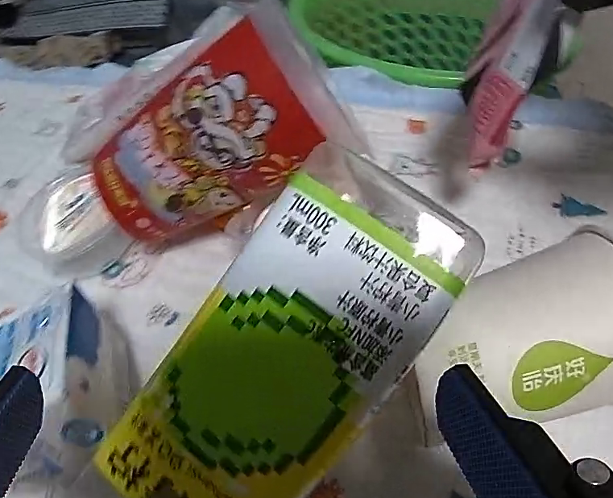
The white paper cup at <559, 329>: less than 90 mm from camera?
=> nope
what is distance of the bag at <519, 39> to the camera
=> 16.6 cm
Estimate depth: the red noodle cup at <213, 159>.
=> 19.3 cm
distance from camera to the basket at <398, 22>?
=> 52.3 cm
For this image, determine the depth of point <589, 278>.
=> 14.3 cm
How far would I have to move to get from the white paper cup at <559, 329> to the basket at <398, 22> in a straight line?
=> 47.6 cm
